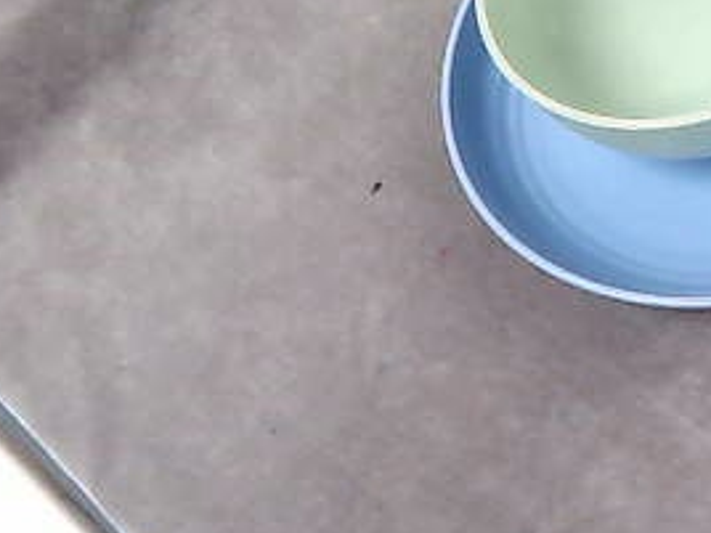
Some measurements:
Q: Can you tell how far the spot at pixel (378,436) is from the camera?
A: 15.8 inches
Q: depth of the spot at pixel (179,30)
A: 21.0 inches
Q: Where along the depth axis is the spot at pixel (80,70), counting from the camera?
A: 21.6 inches
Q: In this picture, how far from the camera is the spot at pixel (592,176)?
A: 15.9 inches
